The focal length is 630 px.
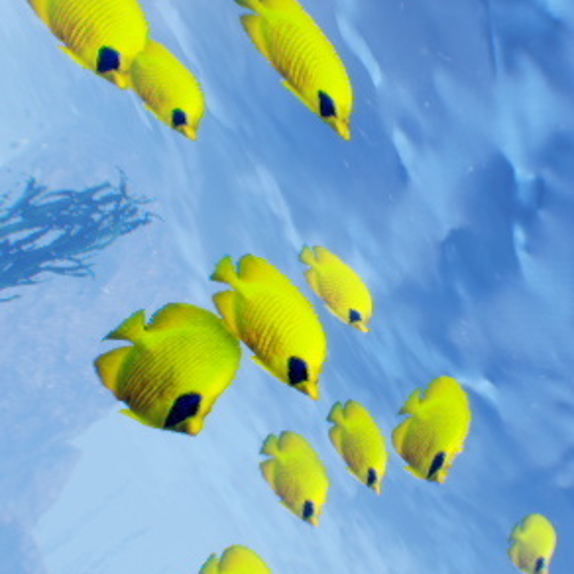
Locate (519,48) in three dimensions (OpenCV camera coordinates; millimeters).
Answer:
(3550, -3585, 9310)

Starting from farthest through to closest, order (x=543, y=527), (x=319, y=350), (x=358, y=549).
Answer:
(x=358, y=549) → (x=543, y=527) → (x=319, y=350)

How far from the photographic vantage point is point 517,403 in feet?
41.8

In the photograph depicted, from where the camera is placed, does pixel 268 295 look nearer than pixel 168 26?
Yes

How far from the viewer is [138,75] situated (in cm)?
354

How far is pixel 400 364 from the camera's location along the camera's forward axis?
16.3m

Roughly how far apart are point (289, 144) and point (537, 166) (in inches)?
301

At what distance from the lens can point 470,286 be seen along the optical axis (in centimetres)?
1251

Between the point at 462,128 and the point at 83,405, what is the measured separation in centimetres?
2082

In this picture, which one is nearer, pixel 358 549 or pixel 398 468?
pixel 398 468

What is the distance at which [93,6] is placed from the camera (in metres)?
3.46

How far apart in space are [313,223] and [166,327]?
14.6m

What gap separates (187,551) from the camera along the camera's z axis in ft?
258

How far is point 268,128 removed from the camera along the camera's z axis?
16857 millimetres

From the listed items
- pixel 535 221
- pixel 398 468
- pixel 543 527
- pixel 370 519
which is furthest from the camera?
pixel 370 519

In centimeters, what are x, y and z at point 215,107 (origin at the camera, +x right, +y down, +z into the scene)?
(-186, -503, 1892)

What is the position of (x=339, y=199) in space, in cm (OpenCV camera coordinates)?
(136, -207, 1540)

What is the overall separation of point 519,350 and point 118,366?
1100 cm

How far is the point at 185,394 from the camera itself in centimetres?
243

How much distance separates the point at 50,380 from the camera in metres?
26.0

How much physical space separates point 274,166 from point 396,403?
733 centimetres

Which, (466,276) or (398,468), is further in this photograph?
(398,468)

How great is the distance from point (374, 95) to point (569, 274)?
17.4ft
